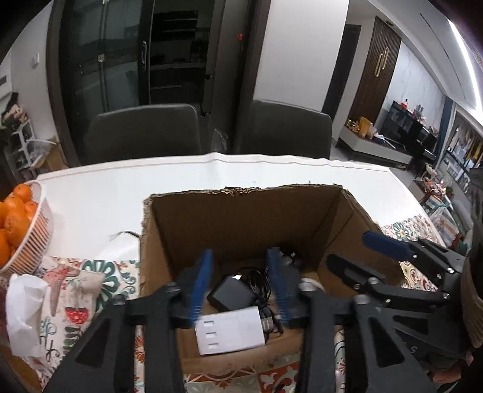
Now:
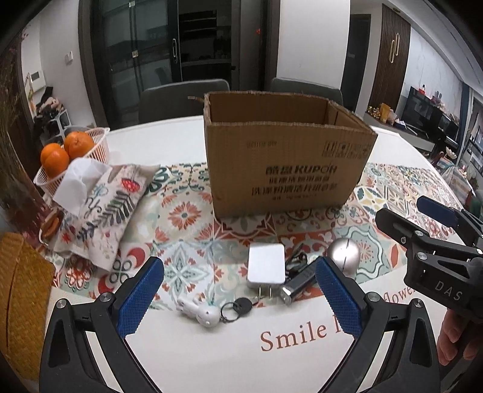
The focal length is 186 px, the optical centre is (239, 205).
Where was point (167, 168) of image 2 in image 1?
[115, 267]
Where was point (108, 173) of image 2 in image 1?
[48, 298]
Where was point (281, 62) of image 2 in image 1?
[261, 74]
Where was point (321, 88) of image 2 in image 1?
[309, 114]
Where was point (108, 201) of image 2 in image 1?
[62, 343]
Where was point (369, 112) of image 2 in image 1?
[347, 126]
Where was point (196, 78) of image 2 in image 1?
[168, 82]
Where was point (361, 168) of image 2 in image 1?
hidden
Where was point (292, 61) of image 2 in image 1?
[274, 73]
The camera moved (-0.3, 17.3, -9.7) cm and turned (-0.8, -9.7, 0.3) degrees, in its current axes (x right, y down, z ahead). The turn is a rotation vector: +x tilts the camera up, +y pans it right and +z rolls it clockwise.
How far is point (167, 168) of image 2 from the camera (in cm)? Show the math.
In image 1: (115, 267)
Lens distortion: too large to triangulate
Estimated depth ≈ 36.6 cm
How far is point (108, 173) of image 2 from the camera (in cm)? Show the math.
In image 1: (48, 298)
Lens distortion: too large to triangulate
Estimated depth ≈ 25.2 cm
